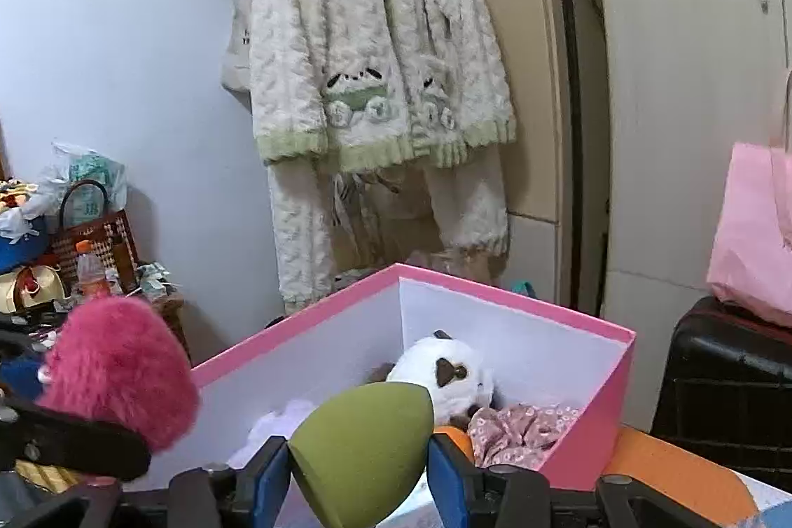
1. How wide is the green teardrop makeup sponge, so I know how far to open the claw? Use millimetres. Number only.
45
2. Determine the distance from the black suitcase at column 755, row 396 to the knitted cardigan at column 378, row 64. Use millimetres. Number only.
874
